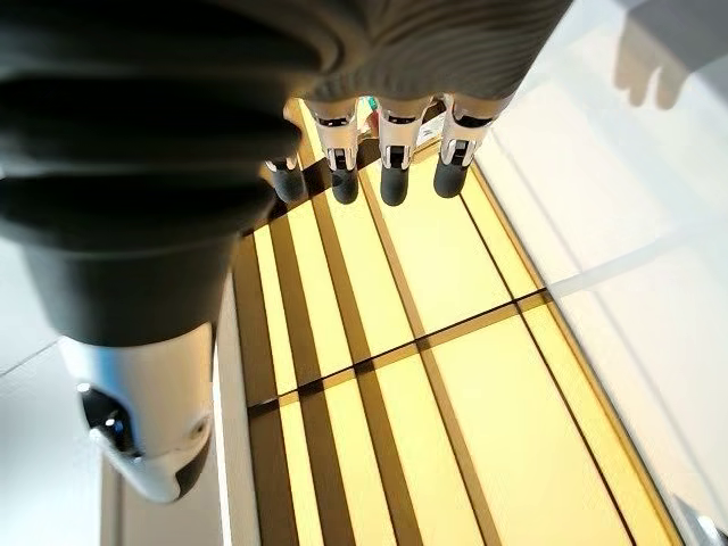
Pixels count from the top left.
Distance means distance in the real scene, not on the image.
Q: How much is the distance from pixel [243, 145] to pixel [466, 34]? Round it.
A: Approximately 0.05 m
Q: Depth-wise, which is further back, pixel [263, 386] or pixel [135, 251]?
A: Pixel [263, 386]
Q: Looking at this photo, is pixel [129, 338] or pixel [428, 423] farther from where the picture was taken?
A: Pixel [428, 423]
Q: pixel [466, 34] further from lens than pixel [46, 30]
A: Yep
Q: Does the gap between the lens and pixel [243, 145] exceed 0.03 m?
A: Yep
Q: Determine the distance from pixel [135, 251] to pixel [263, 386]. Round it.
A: Approximately 1.00 m
